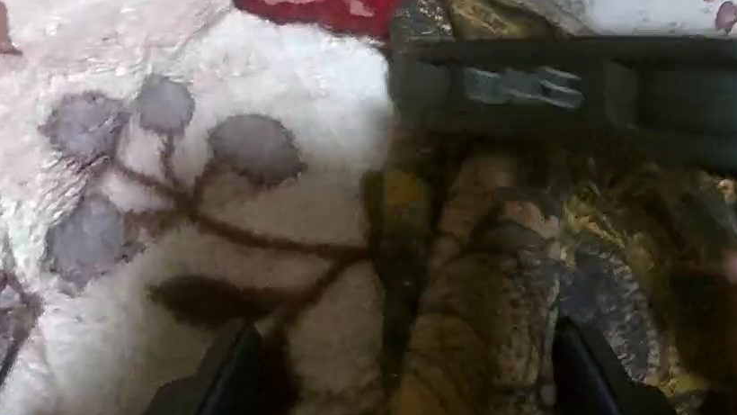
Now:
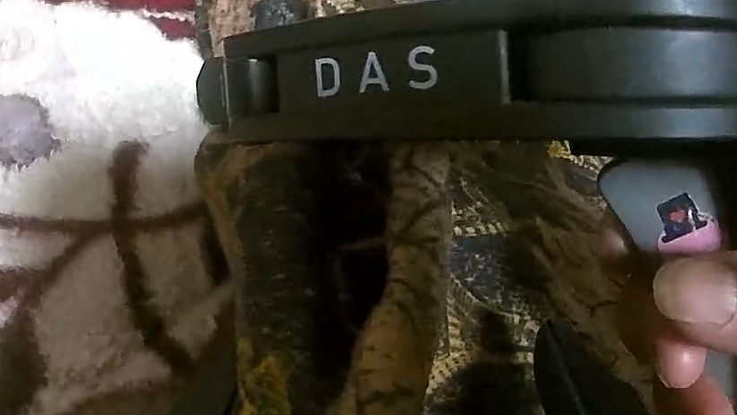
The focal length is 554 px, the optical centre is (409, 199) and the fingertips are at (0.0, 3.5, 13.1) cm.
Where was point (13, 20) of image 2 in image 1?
[240, 37]
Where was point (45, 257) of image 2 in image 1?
[304, 280]
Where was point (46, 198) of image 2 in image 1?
[299, 221]
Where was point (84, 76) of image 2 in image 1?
[322, 101]
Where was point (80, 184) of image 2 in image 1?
[332, 209]
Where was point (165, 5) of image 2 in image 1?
[385, 33]
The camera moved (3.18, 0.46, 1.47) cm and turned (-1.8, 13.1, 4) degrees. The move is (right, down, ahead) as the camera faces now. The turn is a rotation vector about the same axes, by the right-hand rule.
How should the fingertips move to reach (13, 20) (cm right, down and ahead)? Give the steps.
Match in image 1: (240, 37)
Lens distortion: too large to triangulate
Estimated depth ≈ 14.2 cm
Right of the camera ≈ -13.1 cm
Down from the camera ≈ -5.9 cm
Offset = (right, down, depth) − fingertips = (-13.1, -5.9, 14.2) − (0.0, 3.5, 13.1) = (-13.1, -9.4, 1.1) cm
Between the fingers? no
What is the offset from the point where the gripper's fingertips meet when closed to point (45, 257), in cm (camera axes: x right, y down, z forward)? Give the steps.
Match in image 1: (304, 280)
Lens distortion: too large to triangulate
Estimated depth ≈ 11.1 cm
Right of the camera ≈ -8.7 cm
Down from the camera ≈ 1.4 cm
Offset = (right, down, depth) − fingertips = (-8.7, 1.4, 11.1) − (0.0, 3.5, 13.1) = (-8.7, -2.1, -2.0) cm
Between the fingers? no
